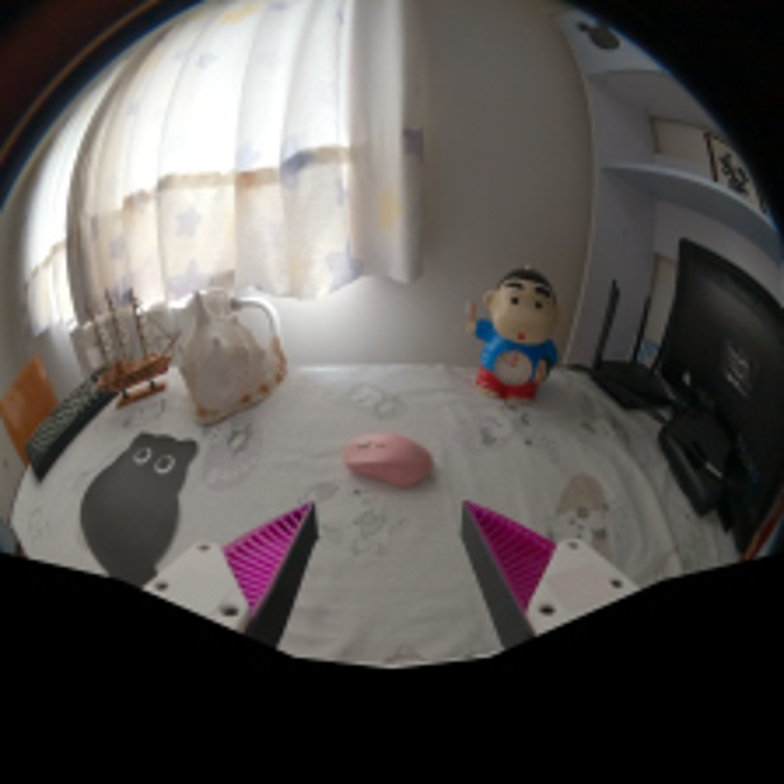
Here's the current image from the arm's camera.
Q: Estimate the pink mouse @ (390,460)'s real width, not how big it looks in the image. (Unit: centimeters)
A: about 6.1 cm
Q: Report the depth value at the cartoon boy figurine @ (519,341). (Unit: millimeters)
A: about 440 mm
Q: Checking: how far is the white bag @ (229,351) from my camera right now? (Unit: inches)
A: about 16.5 in
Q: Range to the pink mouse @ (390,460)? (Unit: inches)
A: about 14.1 in
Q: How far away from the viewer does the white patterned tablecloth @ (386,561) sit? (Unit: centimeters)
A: about 27.7 cm
